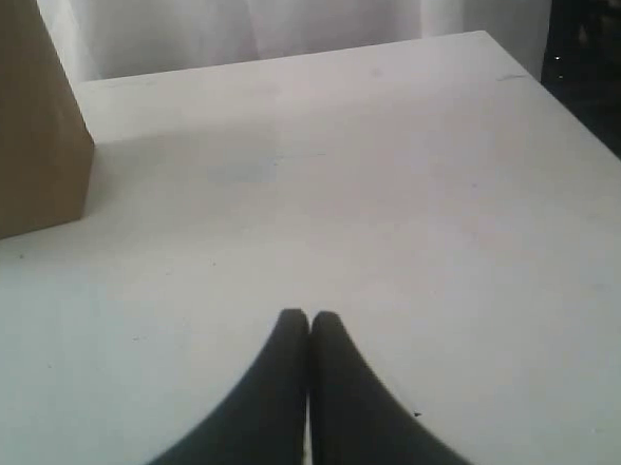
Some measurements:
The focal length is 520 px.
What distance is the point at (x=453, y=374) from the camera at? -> It's about 28.7 cm away.
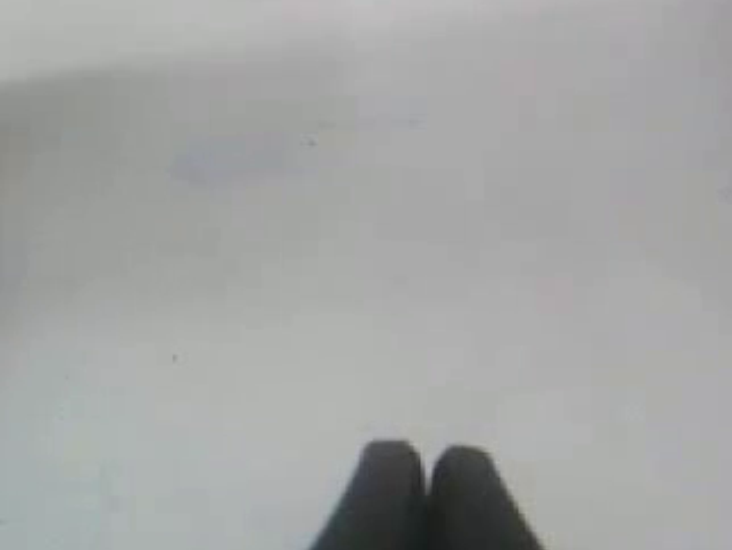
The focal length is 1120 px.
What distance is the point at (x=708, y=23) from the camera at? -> It's about 52.0 cm away.
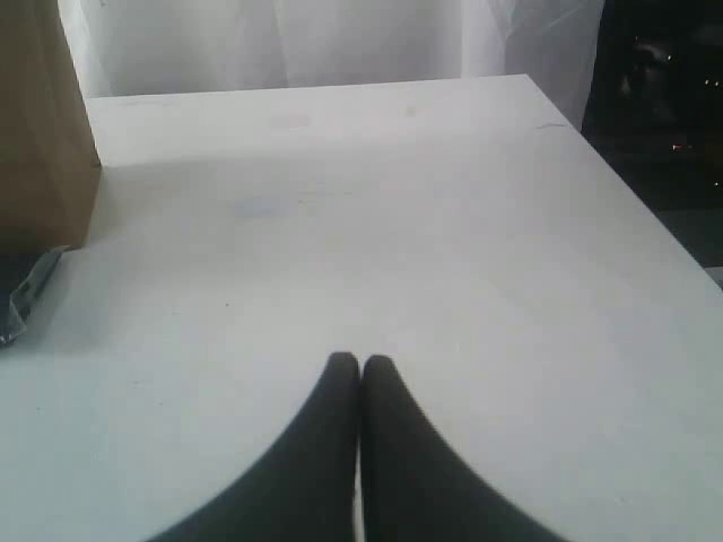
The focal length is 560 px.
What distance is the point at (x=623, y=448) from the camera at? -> It's about 27.9 cm away.
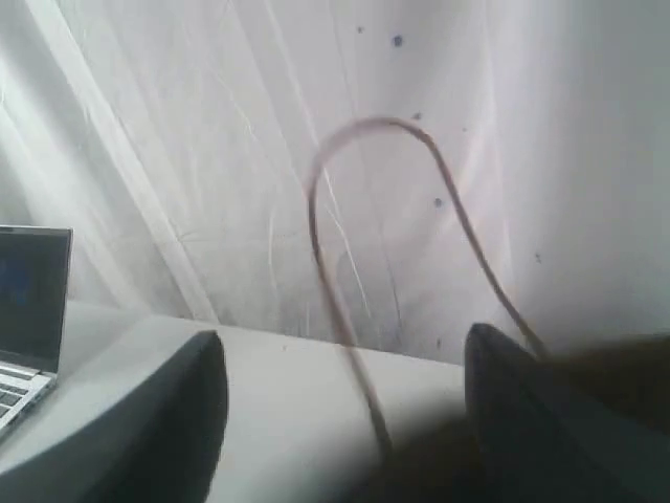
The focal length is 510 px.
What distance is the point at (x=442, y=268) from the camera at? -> It's about 62.6 cm away.
